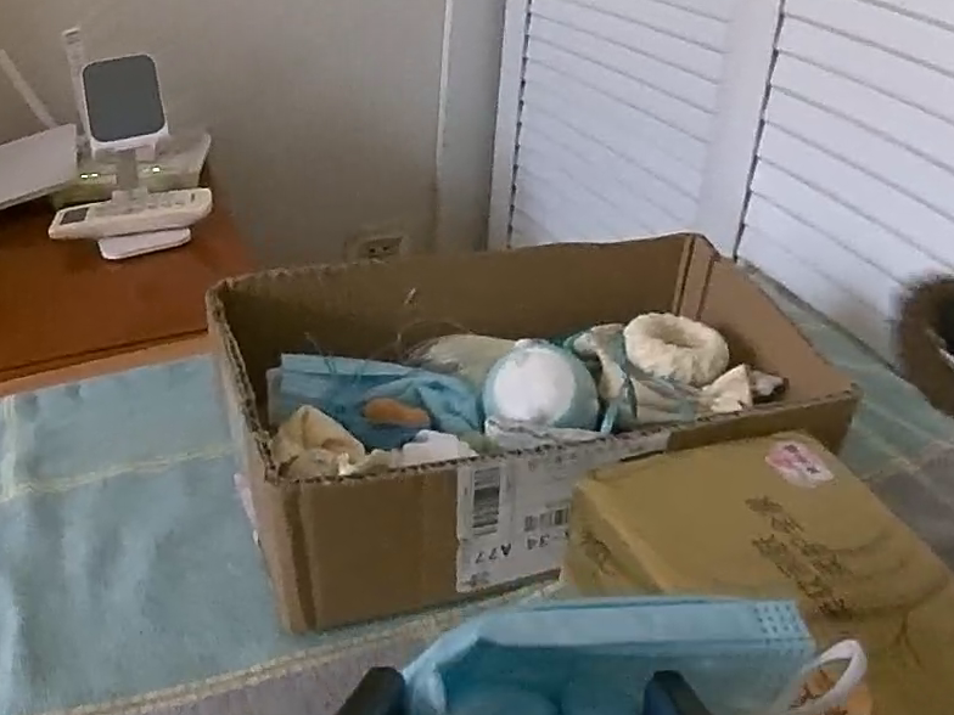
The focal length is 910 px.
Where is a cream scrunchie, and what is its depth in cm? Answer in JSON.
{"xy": [669, 347], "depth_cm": 36.1}
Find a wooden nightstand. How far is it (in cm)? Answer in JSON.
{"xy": [40, 303], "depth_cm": 57.4}
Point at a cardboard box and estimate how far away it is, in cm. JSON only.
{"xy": [770, 517], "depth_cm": 27.1}
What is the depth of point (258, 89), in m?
0.86
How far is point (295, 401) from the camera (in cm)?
32.9
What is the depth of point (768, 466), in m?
0.29
